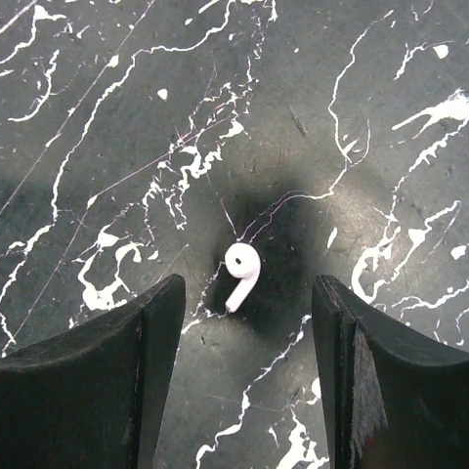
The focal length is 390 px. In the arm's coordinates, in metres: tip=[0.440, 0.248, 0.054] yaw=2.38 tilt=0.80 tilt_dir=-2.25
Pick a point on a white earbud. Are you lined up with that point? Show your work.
White earbud: pixel (242, 261)
Spot straight below the gripper: (253, 270)
Gap right in the image ~ -0.006 m
Gap up in the image ~ 0.004 m
Image right, in the arm's axes = (cos(yaw), sin(yaw)) = (cos(2.38), sin(2.38)) = (-0.724, 0.690)
Image up, in the arm's axes = (-sin(yaw), cos(yaw)) = (-0.690, -0.724)
Move = gap right * image right + gap up * image up = -0.006 * (-0.724, 0.690) + 0.004 * (-0.690, -0.724) = (0.002, -0.007) m
New position = tip + move = (0.440, 0.248) + (0.002, -0.007) = (0.442, 0.241) m
Length of the move = sqrt(0.002**2 + (-0.007)**2) = 0.007 m
Lined up (within 0.02 m)? 0.007 < 0.02, so yes
